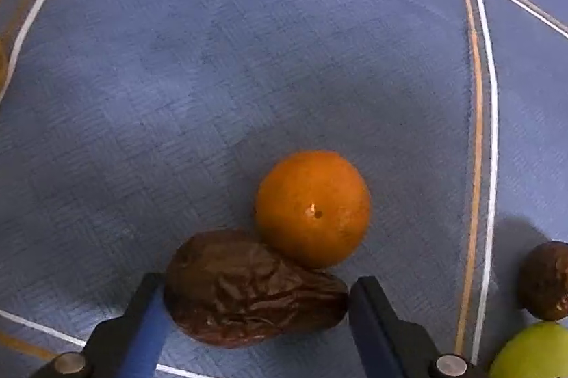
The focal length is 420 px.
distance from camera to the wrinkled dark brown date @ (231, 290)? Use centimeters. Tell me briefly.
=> From the viewpoint of this photo, the wrinkled dark brown date @ (231, 290) is 10.0cm away.
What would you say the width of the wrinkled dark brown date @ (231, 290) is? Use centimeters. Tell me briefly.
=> From the image, the width of the wrinkled dark brown date @ (231, 290) is estimated at 2.8cm.
